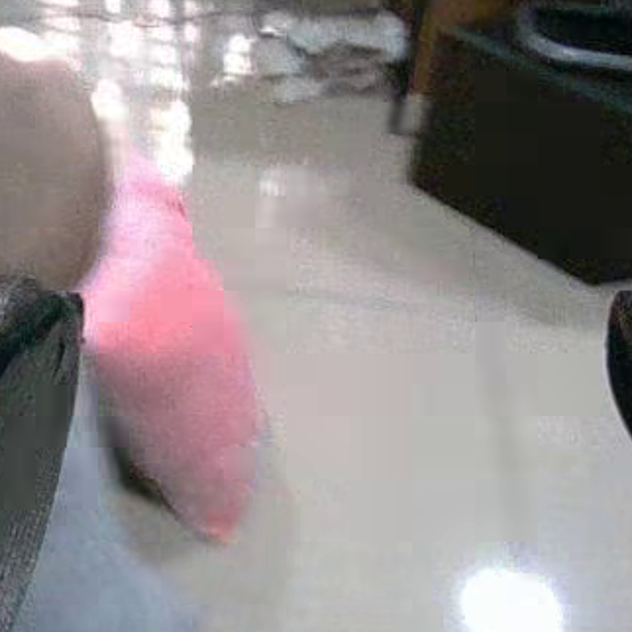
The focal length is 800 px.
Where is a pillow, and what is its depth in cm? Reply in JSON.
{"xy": [165, 342], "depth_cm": 70.7}
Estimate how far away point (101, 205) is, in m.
0.782
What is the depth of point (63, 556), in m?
0.576
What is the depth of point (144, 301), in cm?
70.2
